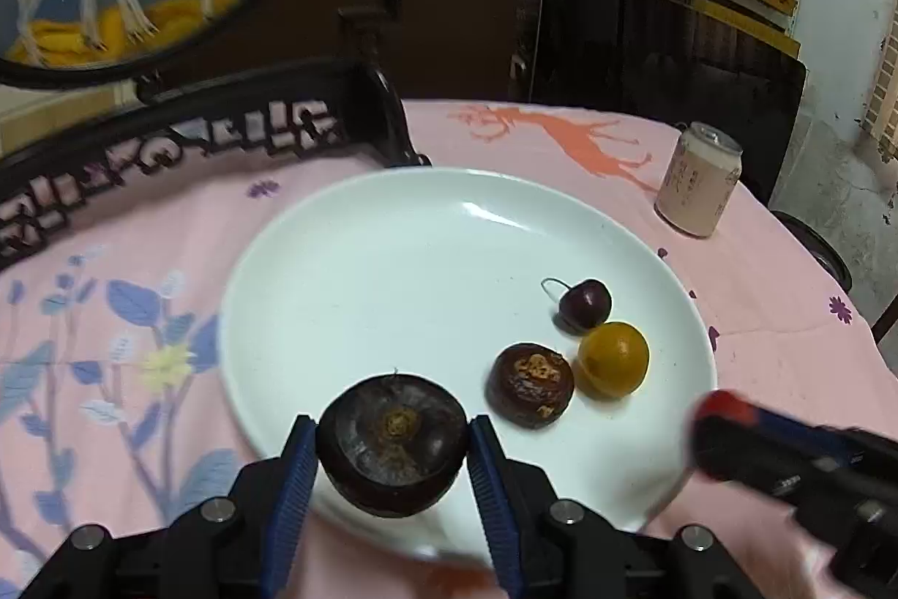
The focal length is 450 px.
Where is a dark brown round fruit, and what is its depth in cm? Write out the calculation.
Position in the image: (390, 444)
Endpoints: (341, 495), (445, 391)
Span in the image = sqrt((445 - 341)**2 + (495 - 391)**2) = 147 px
Physical span ~ 4.0 cm
Depth = focal length * physical span / span in the image = 450 * 4.0 / 147 = 12.2 cm
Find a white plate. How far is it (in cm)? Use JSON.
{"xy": [390, 255], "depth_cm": 27.8}
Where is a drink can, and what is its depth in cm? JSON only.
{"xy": [697, 180], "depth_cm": 30.3}
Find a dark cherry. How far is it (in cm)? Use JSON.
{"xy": [584, 303], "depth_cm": 22.7}
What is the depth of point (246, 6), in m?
0.25
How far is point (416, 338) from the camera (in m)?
0.24
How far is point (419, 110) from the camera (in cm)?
46.3
